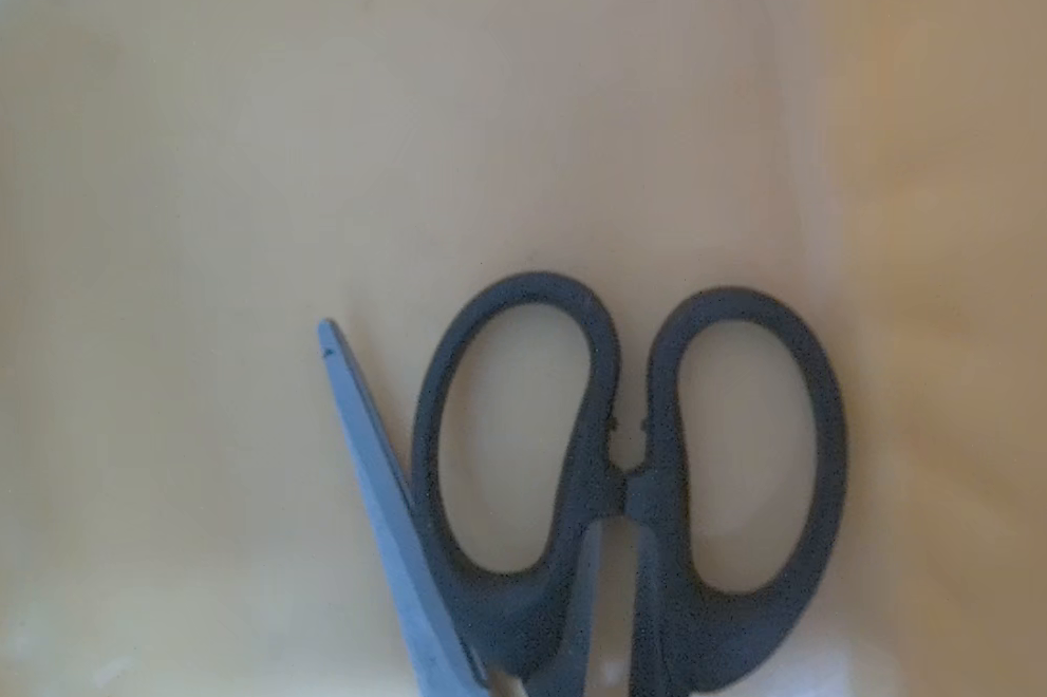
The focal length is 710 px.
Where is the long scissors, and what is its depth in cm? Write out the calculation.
Pixel: (513, 621)
Endpoints: (411, 654), (837, 532)
Apparent size = √((837 - 411)² + (654 - 532)²) = 443 px
True size ≈ 6.6 cm
Depth = focal length × true size / apparent size = 710 × 6.6 / 443 = 10.6 cm
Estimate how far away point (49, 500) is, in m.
0.114
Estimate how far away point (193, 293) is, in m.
0.106
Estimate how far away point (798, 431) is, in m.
0.099
